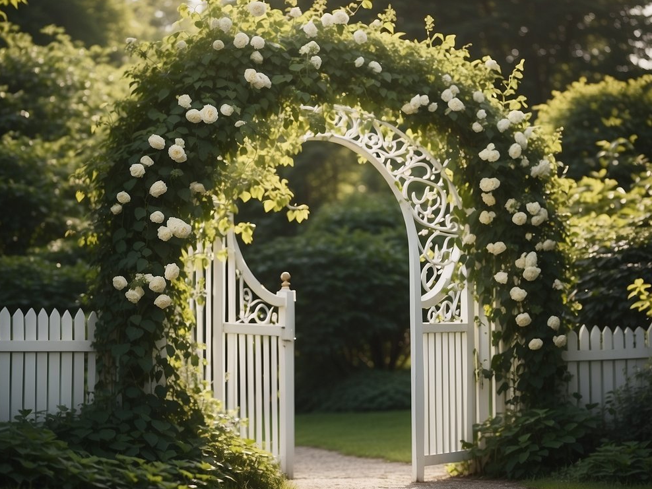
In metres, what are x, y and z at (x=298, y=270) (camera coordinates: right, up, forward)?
(-0.44, -0.41, 14.26)

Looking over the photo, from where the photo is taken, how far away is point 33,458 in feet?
17.2

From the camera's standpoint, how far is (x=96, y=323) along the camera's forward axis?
626cm

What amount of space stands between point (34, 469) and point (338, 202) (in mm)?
12862

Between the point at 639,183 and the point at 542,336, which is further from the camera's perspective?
the point at 639,183

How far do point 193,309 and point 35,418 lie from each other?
1524mm

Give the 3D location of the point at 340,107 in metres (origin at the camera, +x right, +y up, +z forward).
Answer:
(0.12, 1.08, 7.02)

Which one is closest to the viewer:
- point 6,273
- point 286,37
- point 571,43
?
point 286,37

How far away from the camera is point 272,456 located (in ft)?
21.0

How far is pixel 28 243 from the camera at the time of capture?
1311cm

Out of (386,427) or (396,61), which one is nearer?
(396,61)

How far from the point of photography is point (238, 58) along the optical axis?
258 inches

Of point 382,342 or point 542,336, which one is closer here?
point 542,336

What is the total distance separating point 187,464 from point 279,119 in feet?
8.77

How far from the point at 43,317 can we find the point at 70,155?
7.18 m

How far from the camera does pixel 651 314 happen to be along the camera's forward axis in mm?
7361

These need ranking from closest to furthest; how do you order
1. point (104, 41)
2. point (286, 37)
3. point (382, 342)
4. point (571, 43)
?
point (286, 37), point (382, 342), point (571, 43), point (104, 41)

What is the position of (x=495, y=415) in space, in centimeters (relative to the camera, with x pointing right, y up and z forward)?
(140, -141, 736)

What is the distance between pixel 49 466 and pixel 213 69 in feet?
9.85

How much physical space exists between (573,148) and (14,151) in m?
8.22

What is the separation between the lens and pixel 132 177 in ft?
20.5

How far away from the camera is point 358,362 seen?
15.0 metres

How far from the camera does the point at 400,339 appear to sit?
1518cm
